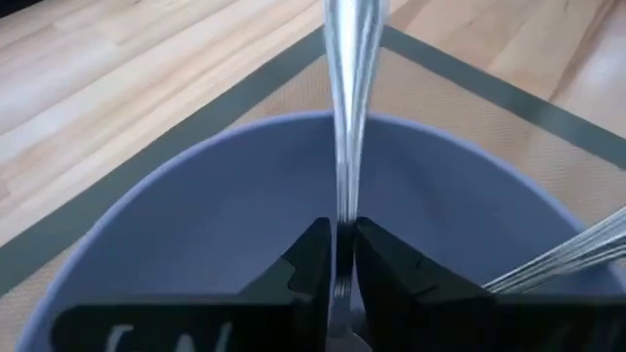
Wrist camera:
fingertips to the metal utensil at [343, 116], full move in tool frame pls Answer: Getting the fingertips onto the metal utensil at [343, 116] requires moving 0.1 centimetres to the left, 3.9 centimetres up and 0.8 centimetres forward.
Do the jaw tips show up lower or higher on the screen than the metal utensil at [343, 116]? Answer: The jaw tips are lower in the picture.
